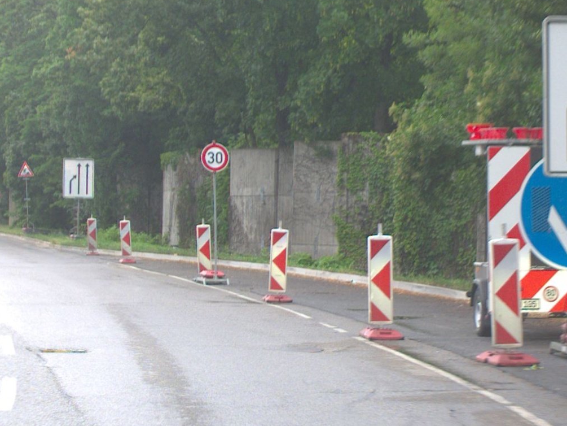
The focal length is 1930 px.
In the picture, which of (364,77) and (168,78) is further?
(168,78)

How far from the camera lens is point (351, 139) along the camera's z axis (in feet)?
199

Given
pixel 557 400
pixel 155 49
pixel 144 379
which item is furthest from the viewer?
pixel 155 49

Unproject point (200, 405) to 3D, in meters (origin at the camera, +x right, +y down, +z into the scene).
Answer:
(-0.66, 1.51, 15.25)

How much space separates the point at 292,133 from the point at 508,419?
1726 inches

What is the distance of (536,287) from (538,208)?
941 millimetres

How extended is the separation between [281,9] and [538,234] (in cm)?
3340

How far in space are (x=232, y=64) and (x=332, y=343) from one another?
3923 centimetres

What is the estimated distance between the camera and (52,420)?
14.0 metres

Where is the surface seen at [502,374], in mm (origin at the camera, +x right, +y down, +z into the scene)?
(2089, 1528, 18434)

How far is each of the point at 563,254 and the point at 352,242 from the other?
3283cm

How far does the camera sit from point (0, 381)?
1720 centimetres

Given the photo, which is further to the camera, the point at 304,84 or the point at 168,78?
the point at 168,78

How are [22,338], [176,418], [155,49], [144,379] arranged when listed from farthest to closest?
[155,49], [22,338], [144,379], [176,418]

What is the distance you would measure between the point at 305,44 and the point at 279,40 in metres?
0.77

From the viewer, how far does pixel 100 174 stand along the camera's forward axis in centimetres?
7948

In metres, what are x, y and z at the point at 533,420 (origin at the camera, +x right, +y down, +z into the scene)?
(1.84, 1.51, 14.26)

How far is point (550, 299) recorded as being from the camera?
76.7ft

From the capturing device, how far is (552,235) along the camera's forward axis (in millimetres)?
23405

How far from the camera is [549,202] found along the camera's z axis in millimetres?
23369

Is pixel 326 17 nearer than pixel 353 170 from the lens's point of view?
No

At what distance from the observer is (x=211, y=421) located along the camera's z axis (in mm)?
14050

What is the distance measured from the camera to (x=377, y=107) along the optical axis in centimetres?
5878
